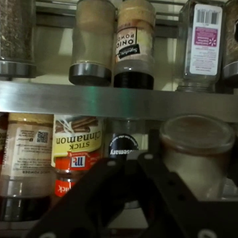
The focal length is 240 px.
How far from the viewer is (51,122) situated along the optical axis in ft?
0.771

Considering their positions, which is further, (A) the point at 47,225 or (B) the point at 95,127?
(B) the point at 95,127

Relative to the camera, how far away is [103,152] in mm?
234

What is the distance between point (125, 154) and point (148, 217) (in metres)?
0.111

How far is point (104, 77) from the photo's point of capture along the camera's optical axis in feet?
0.815

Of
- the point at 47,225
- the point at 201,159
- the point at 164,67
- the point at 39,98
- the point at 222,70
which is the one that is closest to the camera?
the point at 47,225

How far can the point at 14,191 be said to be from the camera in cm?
21.5

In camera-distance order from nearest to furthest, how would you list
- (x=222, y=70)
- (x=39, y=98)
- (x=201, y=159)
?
(x=201, y=159) < (x=39, y=98) < (x=222, y=70)

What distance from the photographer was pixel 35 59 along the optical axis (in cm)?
29.0

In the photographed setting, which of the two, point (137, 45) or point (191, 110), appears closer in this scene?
point (191, 110)

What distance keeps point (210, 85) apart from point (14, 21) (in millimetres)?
204

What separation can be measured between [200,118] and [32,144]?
0.147m

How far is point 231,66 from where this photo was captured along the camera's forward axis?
22.7 cm

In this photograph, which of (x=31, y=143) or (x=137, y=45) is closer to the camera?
(x=31, y=143)

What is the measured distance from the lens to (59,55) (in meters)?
0.293

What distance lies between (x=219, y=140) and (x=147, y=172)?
0.054 m

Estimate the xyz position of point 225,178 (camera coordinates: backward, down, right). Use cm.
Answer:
(-14.5, 3.7, 6.6)

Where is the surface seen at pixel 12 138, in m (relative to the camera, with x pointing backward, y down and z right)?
(-0.226, 0.017, -0.094)

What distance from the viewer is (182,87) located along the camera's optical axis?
0.836ft

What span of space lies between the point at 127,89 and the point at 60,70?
12.0 centimetres

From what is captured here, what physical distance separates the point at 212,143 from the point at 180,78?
0.138 m

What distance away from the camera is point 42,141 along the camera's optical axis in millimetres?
228

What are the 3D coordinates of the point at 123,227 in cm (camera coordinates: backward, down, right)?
(-25.2, 11.2, 0.5)
